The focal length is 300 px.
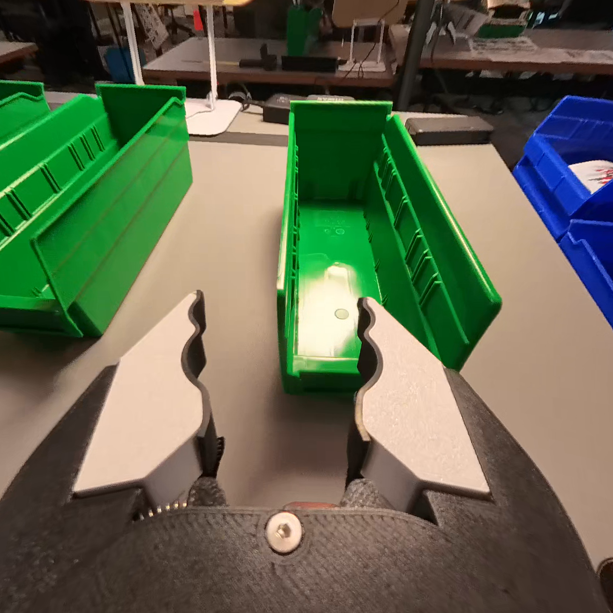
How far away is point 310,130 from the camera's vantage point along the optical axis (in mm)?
342

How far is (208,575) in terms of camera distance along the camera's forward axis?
0.042 meters

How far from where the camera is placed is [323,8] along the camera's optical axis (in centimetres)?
171.0

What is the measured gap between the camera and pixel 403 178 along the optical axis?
0.898 feet

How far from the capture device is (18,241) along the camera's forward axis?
24.5cm

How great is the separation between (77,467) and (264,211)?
35.0cm

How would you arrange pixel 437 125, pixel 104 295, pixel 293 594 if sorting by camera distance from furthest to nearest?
pixel 437 125 → pixel 104 295 → pixel 293 594

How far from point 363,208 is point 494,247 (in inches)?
5.86

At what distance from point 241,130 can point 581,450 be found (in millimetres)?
594

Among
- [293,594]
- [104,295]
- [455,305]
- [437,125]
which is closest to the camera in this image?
[293,594]

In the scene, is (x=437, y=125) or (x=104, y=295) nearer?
(x=104, y=295)

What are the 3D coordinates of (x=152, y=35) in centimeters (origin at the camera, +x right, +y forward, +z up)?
(-169.8, 338.5, 294.0)

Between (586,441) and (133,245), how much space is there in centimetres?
38.1

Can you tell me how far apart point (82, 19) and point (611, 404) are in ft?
15.134

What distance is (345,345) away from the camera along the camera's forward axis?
25.0 cm

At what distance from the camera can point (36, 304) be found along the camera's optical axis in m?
0.195

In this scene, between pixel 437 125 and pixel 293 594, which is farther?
pixel 437 125

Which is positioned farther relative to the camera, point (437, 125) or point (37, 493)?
point (437, 125)

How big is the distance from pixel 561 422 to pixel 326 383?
0.558 feet

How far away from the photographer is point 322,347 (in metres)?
0.247

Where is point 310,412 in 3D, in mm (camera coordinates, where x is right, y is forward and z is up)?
(2, 212, -75)

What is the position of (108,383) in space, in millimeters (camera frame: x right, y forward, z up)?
(-54, 78, -21)

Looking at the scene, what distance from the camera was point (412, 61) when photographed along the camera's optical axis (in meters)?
0.571
